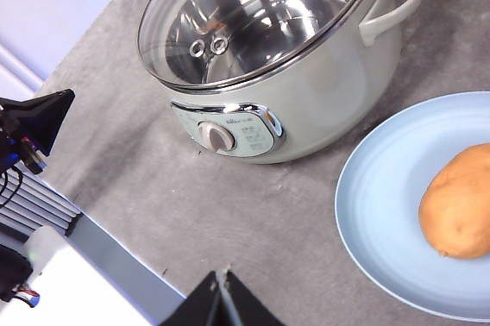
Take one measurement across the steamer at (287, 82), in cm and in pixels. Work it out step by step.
Real size ≈ 21.9 cm
Edges: (160, 82), (389, 82)
Size in pixels = 389 - 160 = 229 px
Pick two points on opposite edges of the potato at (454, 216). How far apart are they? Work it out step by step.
Real size ≈ 7.6 cm
Edges: (454, 157), (454, 257)
Size in pixels = 257 - 157 = 100 px
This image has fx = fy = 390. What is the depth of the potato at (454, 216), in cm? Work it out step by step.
Distance from the camera = focal length × real size / size in pixels = 390 × 7.6 / 100 = 29.6 cm
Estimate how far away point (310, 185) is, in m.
0.405
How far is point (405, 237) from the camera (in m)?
0.334
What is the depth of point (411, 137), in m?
0.367
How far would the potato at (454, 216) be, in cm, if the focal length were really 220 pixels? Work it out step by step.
Distance from the camera = focal length × real size / size in pixels = 220 × 7.6 / 100 = 16.7 cm
